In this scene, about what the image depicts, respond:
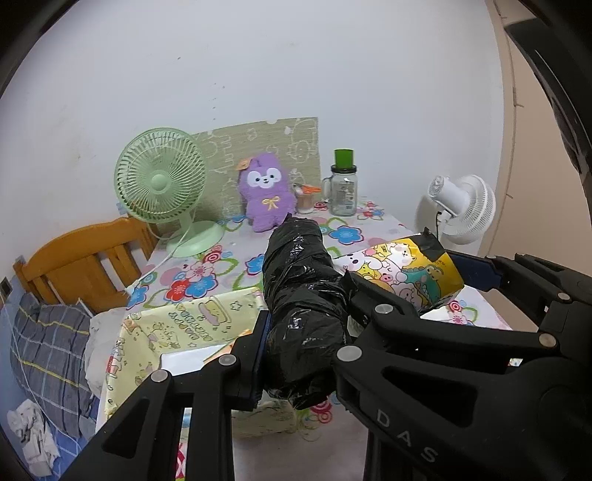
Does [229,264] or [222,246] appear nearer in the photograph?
[229,264]

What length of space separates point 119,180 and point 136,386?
398mm

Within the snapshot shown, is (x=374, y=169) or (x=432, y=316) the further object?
(x=374, y=169)

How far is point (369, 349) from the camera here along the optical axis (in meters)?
0.062

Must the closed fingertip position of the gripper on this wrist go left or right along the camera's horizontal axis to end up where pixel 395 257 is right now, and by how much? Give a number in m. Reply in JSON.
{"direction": "right", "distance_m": 0.057}

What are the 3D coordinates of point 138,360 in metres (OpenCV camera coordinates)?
(-0.209, 0.134, 0.222)

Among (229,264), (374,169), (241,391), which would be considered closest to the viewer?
(241,391)

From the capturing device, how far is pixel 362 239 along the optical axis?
0.523 m

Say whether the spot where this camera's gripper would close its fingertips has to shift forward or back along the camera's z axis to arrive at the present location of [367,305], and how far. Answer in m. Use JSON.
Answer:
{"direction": "back", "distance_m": 0.033}

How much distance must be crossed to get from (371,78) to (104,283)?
3.982 ft

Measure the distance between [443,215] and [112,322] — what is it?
114.2 centimetres

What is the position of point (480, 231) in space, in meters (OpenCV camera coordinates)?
(0.645, -0.096, 0.614)

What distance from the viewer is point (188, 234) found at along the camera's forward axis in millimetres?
558

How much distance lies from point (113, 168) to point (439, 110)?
118.1 centimetres

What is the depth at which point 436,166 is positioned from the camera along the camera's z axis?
0.766 metres

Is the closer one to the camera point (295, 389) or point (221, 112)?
point (295, 389)

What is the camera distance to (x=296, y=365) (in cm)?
7.3

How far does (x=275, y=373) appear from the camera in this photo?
0.251ft

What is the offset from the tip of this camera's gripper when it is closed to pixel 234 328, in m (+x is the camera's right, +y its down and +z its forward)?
(-0.085, 0.059, 0.157)

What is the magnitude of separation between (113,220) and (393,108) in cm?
102.0

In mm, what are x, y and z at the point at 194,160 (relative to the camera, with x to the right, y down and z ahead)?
(-215, -204, 404)

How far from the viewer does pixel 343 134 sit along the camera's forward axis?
2.093 ft

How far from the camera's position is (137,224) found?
1.879ft

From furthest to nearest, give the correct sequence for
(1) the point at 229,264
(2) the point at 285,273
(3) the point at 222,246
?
1. (3) the point at 222,246
2. (1) the point at 229,264
3. (2) the point at 285,273

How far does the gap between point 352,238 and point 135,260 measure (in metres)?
0.733

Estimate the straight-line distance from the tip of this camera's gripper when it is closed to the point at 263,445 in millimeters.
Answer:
193

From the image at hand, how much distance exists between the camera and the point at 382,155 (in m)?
0.703
